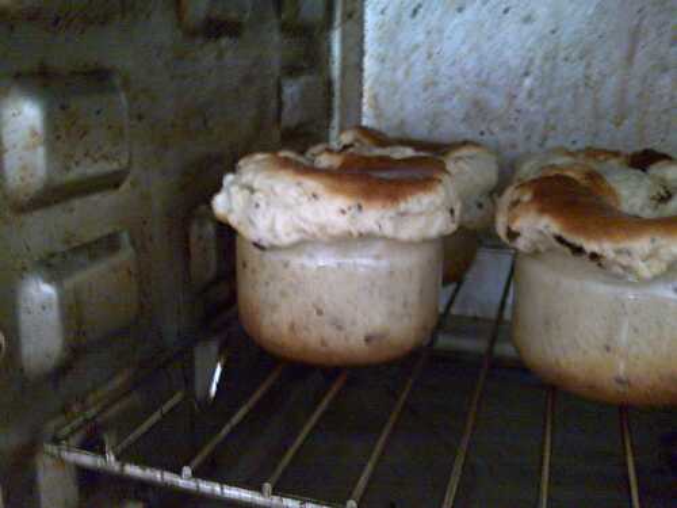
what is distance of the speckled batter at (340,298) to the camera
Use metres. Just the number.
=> 0.504
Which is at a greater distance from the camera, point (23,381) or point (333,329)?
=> point (333,329)
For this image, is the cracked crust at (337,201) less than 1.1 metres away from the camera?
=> yes
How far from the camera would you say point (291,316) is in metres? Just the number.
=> 0.510
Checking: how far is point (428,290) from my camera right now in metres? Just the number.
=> 0.529
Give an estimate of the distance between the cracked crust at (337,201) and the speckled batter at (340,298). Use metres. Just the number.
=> 0.049
